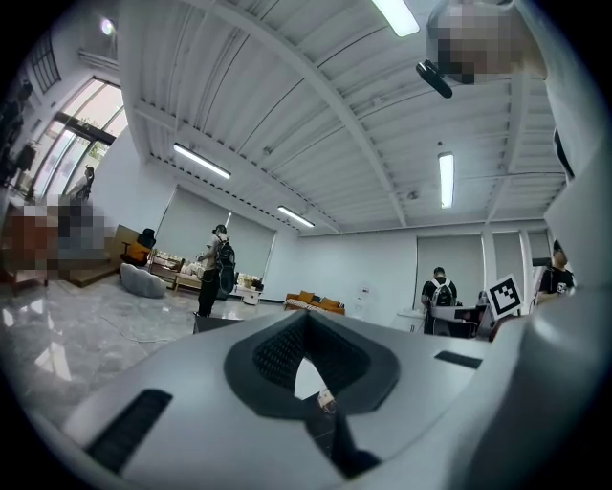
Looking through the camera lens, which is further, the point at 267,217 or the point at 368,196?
the point at 267,217

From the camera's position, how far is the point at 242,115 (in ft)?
4.933

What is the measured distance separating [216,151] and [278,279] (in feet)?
13.937

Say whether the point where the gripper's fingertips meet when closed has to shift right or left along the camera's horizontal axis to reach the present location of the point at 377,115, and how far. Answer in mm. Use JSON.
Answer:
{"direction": "right", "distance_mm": 804}

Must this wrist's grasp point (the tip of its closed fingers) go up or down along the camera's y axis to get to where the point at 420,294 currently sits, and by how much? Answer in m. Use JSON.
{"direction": "down", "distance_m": 1.111}

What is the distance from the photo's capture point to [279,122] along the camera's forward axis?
158.1 cm

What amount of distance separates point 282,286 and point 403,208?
4475mm

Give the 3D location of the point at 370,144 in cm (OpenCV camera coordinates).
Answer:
(81.9, -122.3, 152.5)

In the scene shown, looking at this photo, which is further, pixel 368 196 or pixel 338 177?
pixel 368 196

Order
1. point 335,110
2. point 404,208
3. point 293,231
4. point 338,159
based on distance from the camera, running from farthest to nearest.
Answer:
1. point 293,231
2. point 404,208
3. point 338,159
4. point 335,110

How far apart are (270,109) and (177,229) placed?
12.299 ft

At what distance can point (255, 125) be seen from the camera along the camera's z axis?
1.669m

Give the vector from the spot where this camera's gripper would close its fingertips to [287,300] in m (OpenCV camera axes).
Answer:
(-0.546, 1.704, 3.993)

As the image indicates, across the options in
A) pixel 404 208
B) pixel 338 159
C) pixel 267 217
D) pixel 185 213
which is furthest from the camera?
pixel 267 217

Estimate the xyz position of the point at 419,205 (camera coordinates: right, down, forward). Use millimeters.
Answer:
(2363, -766, 2496)

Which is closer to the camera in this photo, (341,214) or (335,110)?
(335,110)

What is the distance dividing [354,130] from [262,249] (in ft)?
14.394

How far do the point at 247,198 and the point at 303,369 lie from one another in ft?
14.324

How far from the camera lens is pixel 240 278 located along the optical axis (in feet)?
14.122

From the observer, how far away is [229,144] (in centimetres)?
204.3

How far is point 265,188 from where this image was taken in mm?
3303

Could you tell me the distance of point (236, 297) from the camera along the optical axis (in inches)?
157.11

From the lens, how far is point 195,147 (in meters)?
2.104

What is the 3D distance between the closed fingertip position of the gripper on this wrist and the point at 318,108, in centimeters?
202.1

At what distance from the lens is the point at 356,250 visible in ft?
13.002

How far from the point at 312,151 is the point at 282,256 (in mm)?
3864

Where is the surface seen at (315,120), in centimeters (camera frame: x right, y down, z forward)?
(12.0, -151.9, 147.8)
